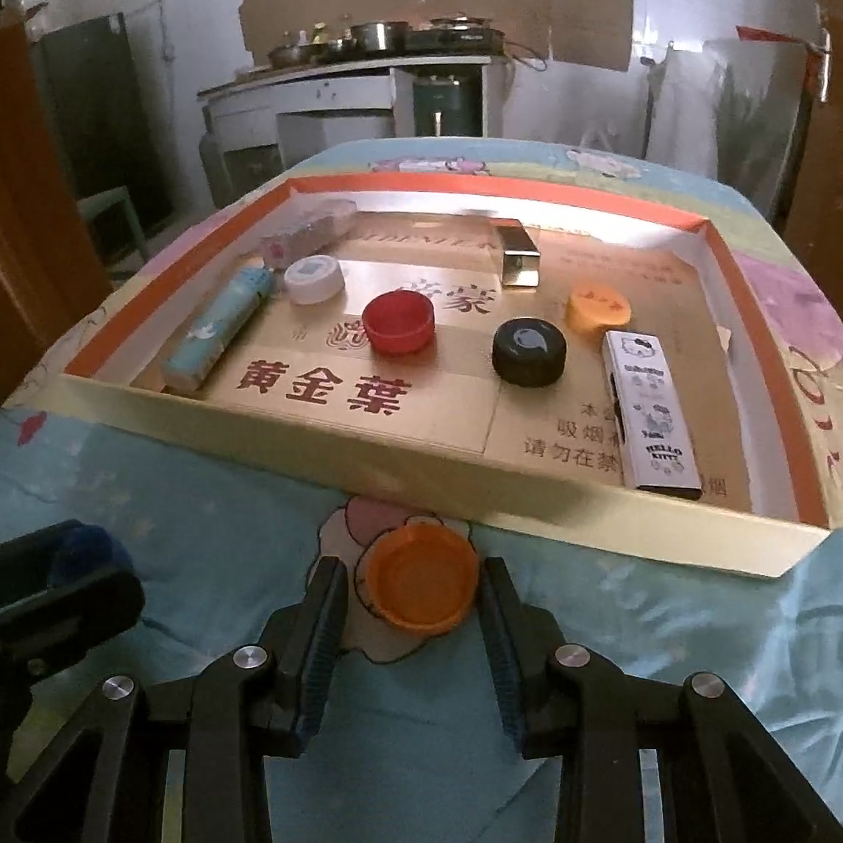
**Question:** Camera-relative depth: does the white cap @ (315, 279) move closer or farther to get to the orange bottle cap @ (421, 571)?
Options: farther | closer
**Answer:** closer

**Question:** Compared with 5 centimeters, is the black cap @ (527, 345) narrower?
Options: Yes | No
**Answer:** Yes

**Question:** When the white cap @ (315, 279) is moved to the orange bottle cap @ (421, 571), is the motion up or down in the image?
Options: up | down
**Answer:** down

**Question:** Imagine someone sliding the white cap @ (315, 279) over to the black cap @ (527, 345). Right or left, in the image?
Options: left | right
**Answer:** right

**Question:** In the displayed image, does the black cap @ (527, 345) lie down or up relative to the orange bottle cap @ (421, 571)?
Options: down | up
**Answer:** up

